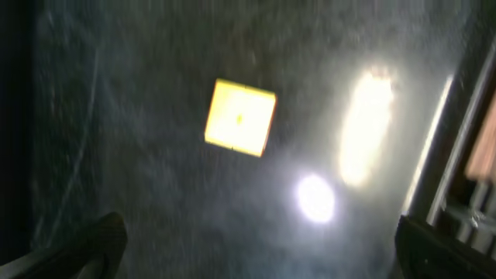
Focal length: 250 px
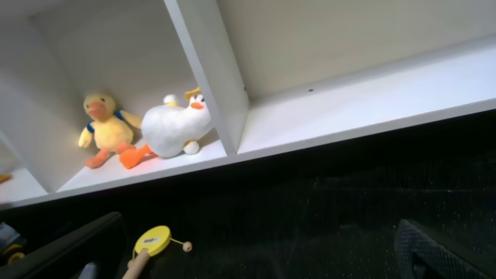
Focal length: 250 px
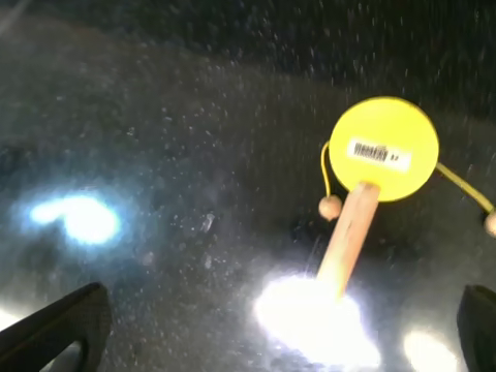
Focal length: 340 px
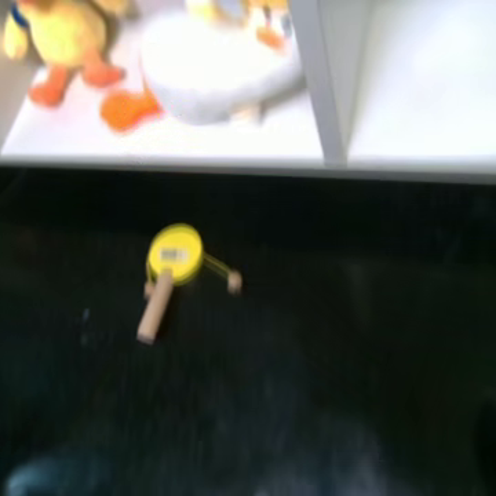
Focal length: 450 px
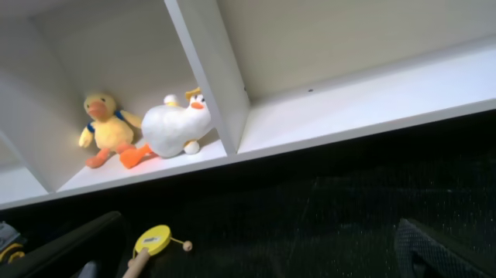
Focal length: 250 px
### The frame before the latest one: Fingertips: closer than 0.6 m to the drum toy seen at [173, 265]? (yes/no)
Yes.

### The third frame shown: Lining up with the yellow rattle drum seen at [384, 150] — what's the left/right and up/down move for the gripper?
Right: 0.056 m, up: 0.015 m.

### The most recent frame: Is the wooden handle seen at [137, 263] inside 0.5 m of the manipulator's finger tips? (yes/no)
Yes.

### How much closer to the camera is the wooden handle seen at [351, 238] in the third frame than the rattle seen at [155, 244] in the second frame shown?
0.185 m.

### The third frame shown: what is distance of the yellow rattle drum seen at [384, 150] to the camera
About 0.157 m.

